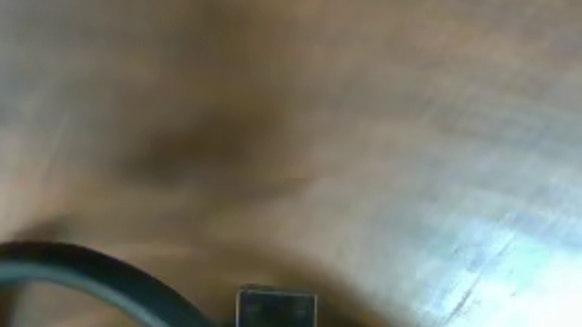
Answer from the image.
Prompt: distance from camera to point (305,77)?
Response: 4.2 inches

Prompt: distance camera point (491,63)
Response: 4.1 inches

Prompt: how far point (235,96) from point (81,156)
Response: 1.1 inches

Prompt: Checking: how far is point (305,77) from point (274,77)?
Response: 0.2 inches

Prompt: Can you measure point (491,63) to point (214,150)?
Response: 1.8 inches

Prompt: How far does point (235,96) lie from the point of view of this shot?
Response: 4.2 inches

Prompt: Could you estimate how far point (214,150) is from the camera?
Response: 4.4 inches

